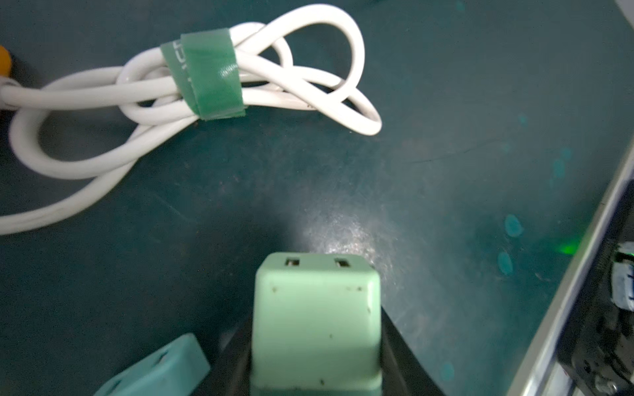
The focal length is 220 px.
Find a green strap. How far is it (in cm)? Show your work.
Pixel: (199, 56)
Opposite edges: (175, 82), (238, 70)
Size in the image = √((238 - 175)² + (82 - 70)²) = 64 px
Actual size ≈ 2.5 cm
Distance from the camera = focal length × actual size / size in the image = 220 × 2.5 / 64 = 8.6 cm
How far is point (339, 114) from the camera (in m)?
0.10
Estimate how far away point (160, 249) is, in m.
0.11
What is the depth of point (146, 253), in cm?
10.6
